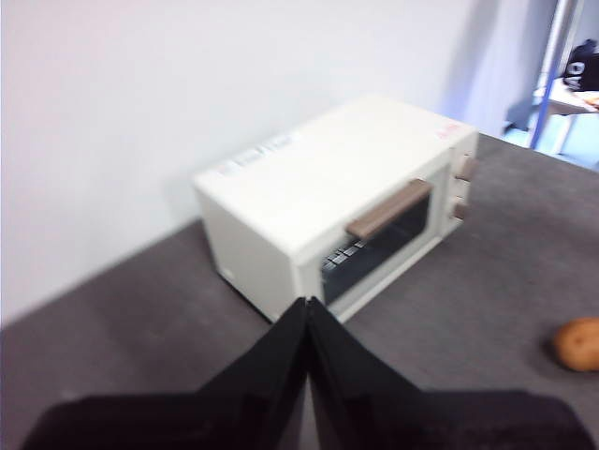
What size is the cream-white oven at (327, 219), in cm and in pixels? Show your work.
Physical size ≈ 42.2 cm
Edge pixels: (218, 270), (475, 151)
Apparent size = sqrt((475 - 218)^2 + (270 - 151)^2) = 283 px
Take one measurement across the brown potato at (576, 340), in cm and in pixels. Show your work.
Physical size ≈ 6.0 cm
Edge pixels: (576, 319), (576, 369)
Apparent size = 369 - 319 = 50 px
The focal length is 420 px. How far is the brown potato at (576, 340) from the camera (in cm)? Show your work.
Depth = focal length * physical size / apparent size = 420 * 6.0 / 50 = 50.4 cm
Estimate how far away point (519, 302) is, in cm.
61.8
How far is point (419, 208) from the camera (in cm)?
60.5
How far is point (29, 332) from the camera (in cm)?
65.3
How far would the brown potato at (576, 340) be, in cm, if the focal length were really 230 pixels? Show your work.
Depth = focal length * physical size / apparent size = 230 * 6.0 / 50 = 27.6 cm
